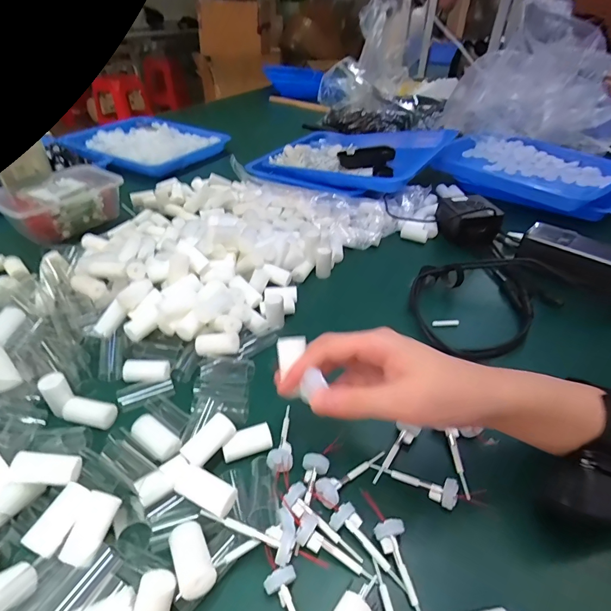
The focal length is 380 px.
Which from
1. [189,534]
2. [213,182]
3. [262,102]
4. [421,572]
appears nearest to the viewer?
[189,534]

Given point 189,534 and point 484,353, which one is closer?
point 189,534

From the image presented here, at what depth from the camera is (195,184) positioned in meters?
0.724

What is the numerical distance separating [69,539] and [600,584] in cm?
36.0

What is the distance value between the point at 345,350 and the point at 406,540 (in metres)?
0.169

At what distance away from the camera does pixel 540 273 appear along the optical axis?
49.8 centimetres

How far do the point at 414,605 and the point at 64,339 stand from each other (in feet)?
1.264

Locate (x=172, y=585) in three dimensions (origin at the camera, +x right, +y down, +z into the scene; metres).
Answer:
(-0.077, 0.161, 0.220)

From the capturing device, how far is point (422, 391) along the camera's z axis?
0.783 ft

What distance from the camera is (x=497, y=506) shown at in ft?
0.980

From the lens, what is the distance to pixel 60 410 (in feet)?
1.123

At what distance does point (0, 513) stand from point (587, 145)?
4.066 ft

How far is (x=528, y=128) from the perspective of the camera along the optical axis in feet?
3.102

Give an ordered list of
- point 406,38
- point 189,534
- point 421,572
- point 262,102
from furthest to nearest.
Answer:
point 262,102 > point 406,38 > point 421,572 > point 189,534

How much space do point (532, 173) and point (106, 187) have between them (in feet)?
2.655

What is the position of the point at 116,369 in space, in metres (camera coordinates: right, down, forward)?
(-0.189, 0.064, 0.381)

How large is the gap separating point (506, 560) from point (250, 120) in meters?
1.585

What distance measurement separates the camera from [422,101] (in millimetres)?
1067

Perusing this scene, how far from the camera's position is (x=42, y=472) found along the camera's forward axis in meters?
0.277

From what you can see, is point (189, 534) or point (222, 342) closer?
point (189, 534)

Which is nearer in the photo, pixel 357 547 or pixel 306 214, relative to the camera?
pixel 357 547

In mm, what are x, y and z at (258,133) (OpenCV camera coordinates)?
(-185, -676, 1506)

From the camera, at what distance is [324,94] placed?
110.3 cm
